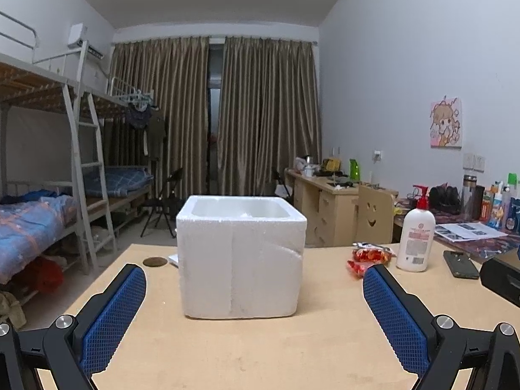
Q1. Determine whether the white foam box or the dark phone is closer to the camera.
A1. The white foam box.

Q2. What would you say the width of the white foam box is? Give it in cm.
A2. About 17.3 cm.

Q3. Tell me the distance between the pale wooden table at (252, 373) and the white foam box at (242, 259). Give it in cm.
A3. About 15.3 cm.

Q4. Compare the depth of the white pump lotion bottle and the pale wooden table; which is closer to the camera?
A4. The pale wooden table.

